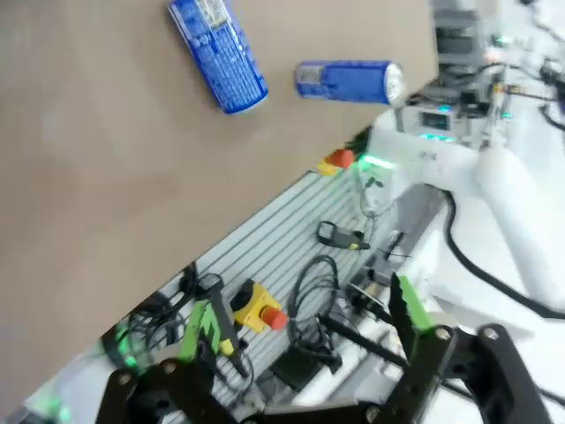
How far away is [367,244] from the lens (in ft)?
3.00

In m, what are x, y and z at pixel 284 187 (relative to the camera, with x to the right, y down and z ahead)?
(-0.006, -0.053, 0.430)

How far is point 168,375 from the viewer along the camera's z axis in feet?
0.30

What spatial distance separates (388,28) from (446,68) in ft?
6.70

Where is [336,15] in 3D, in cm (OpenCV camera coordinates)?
(7.2, -31.8, 40.4)

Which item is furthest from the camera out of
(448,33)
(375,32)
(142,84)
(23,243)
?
(448,33)

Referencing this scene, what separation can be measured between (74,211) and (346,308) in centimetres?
82.5

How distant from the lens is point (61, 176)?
0.732 ft

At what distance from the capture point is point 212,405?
0.08 m

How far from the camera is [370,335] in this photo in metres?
0.90

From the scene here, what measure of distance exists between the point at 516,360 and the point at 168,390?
0.11 meters

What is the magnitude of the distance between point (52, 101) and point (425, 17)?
79.0 cm

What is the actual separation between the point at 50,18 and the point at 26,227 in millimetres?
180

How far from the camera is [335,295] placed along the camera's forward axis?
0.89m

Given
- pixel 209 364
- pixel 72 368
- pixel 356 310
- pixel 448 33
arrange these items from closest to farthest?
pixel 209 364, pixel 72 368, pixel 356 310, pixel 448 33

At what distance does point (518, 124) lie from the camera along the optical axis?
235.9 centimetres

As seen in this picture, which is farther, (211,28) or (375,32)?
(375,32)

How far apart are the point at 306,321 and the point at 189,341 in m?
0.74

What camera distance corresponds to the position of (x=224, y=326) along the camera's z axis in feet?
1.80

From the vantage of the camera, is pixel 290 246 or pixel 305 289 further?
pixel 305 289

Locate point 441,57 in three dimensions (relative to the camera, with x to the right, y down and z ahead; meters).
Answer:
(1.180, -1.303, 2.028)

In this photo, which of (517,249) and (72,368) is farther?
(517,249)

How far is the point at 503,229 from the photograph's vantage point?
0.54 metres
